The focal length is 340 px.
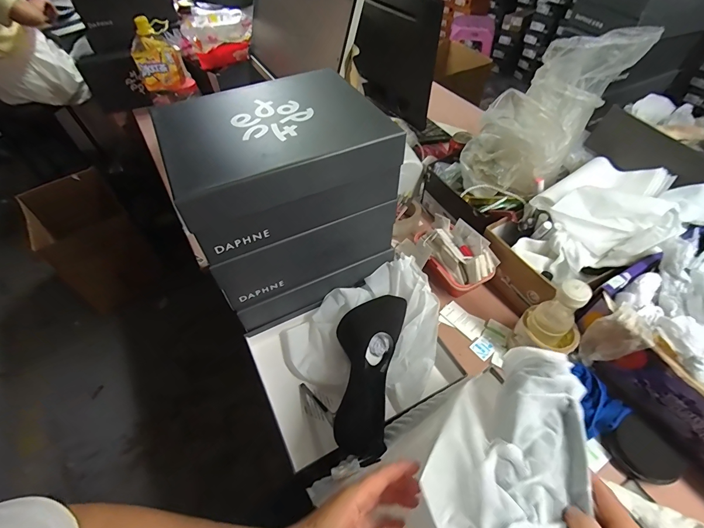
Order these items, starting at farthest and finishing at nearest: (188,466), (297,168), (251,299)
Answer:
(188,466) → (251,299) → (297,168)

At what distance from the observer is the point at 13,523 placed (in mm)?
244

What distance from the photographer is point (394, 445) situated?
1.420ft

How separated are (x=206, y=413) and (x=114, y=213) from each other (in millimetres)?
866

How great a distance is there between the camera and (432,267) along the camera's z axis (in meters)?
0.699

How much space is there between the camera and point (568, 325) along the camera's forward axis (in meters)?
0.531

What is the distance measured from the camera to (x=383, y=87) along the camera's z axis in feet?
3.360

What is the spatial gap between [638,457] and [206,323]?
1401 mm

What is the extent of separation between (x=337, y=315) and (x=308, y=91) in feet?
1.245

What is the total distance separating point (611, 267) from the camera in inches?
22.97

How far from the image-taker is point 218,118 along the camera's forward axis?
1.576 ft

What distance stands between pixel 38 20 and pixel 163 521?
5.819 ft

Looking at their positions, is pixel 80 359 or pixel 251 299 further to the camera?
pixel 80 359

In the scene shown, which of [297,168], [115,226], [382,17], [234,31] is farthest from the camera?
[115,226]

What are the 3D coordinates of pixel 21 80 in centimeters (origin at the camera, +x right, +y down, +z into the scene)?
(-120.7, -67.2, 125.9)

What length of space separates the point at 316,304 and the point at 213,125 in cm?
34.0

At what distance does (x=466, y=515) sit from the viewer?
29.8 centimetres

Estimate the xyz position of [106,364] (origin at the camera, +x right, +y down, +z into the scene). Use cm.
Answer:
(-94.9, 38.8, 133.2)

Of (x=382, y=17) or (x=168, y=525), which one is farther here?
(x=382, y=17)

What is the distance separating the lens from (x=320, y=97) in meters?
0.551

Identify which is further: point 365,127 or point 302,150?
point 365,127

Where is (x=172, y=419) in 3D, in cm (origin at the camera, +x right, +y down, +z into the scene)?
(-63.5, 55.1, 121.6)

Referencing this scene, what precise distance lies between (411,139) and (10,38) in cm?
155.1
